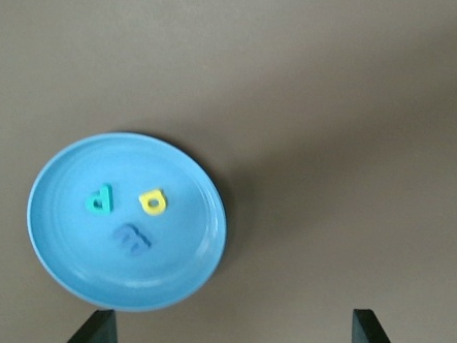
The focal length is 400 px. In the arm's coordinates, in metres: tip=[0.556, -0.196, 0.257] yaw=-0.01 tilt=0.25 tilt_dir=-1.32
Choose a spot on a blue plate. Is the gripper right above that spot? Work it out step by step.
Blue plate: at (68, 245)
Going straight down, the gripper lands at: (233, 145)
Gap right in the picture ≈ -0.178 m
Gap up in the picture ≈ -0.098 m
Picture right, in the arm's axes = (cos(yaw), sin(yaw)) = (cos(-0.01), sin(-0.01)) = (1.000, -0.010)
Picture up, in the arm's axes = (-sin(yaw), cos(yaw)) = (0.010, 1.000)
Move = gap right × picture right + gap up × picture up = -0.178 × (1.000, -0.010) + (-0.098) × (0.010, 1.000) = (-0.179, -0.096) m
Goal = tip + move = (0.556, -0.196) + (-0.179, -0.096) = (0.377, -0.292) m
Distance to move = √((-0.179)² + (-0.096)²) = 0.203 m
Lined up (within 0.02 m)? 0.203 ≥ 0.02, so no
